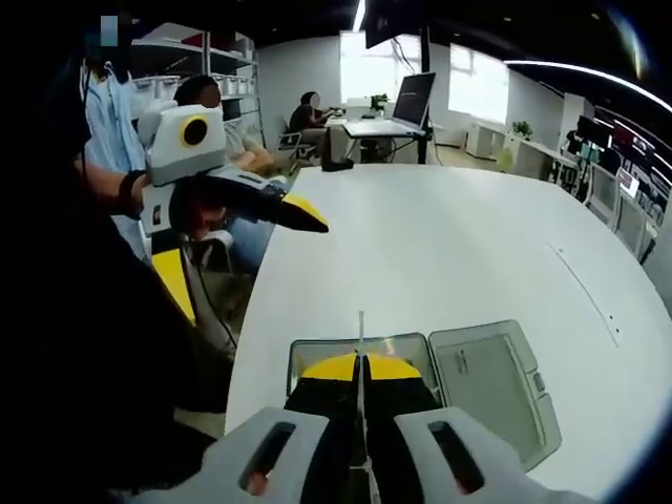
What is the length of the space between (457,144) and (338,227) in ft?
16.765

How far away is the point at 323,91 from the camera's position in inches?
138.81

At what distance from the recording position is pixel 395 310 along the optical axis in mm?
256

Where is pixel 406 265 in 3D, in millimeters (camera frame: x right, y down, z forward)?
(79, 14, 317)

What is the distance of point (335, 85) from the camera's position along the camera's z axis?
11.359 ft

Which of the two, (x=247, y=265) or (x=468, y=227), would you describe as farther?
(x=247, y=265)

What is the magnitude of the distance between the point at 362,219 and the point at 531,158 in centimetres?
441.2

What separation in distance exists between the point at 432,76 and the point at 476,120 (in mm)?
4720

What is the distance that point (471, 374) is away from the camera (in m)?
0.163

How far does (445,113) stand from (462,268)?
5021 mm

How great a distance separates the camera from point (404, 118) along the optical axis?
78.5cm

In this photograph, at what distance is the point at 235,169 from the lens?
18.6 cm

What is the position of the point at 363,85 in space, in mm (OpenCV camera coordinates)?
(224, -3410, 3488)

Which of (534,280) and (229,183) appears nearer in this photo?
(229,183)

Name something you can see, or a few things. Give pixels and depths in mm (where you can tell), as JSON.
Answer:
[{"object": "monitor", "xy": [417, 100], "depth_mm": 677}, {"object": "thin clear divider", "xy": [360, 334]}]

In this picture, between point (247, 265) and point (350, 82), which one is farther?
point (350, 82)

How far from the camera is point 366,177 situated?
597 mm

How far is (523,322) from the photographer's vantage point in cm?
22.0
